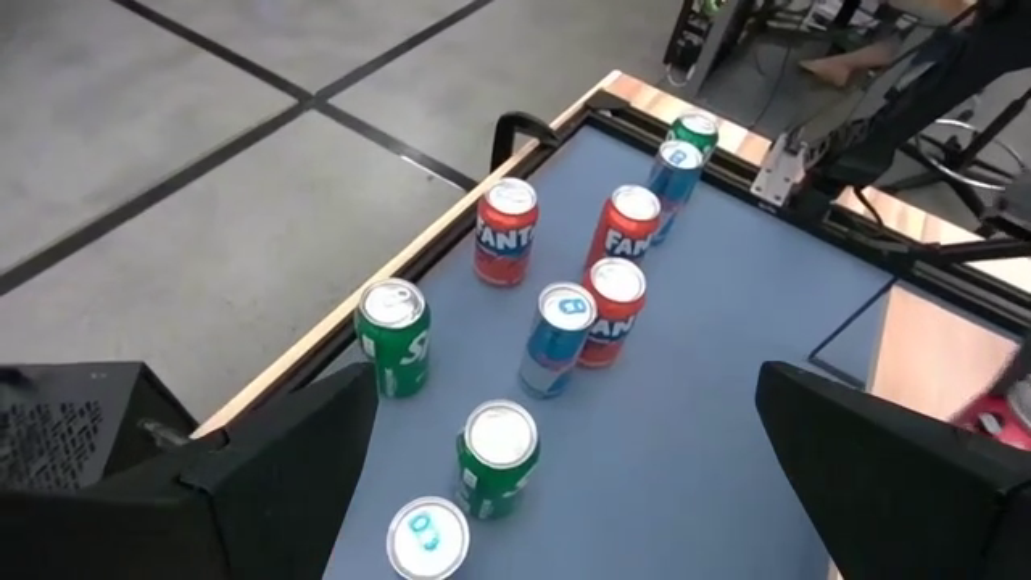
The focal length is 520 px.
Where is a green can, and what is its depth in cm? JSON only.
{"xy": [392, 319], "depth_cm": 45.0}
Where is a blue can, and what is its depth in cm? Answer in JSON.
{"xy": [567, 306], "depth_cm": 46.9}
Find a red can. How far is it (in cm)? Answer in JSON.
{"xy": [614, 281], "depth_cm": 50.6}
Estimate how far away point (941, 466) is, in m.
0.065
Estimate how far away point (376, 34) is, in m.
2.449
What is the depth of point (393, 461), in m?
0.497
